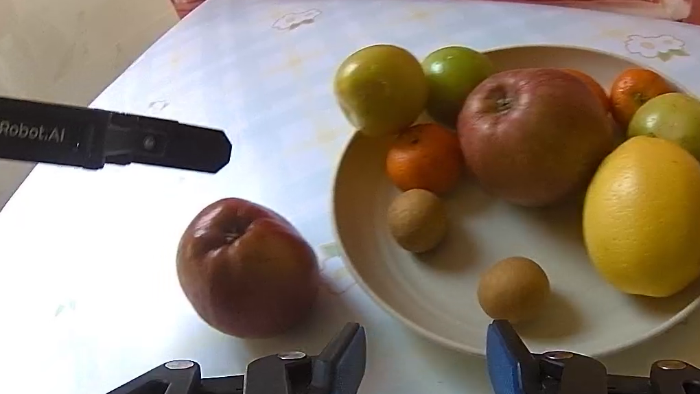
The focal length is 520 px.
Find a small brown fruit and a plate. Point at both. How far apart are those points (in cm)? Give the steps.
Small brown fruit: pixel (416, 213), depth ~ 22.5 cm
Plate: pixel (428, 291), depth ~ 22.3 cm
Gap across the image ~ 3.4 cm
Depth gap = 22.5 - 22.3 = 0.2 cm
Straight-line distance = sqrt(gap across the image**2 + depth gap**2) = sqrt(3.4**2 + 0.2**2) = 3.4 cm
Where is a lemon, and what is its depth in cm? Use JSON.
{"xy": [649, 207], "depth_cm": 17.2}
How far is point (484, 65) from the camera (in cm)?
26.0
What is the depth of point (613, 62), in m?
0.272
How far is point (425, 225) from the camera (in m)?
0.225
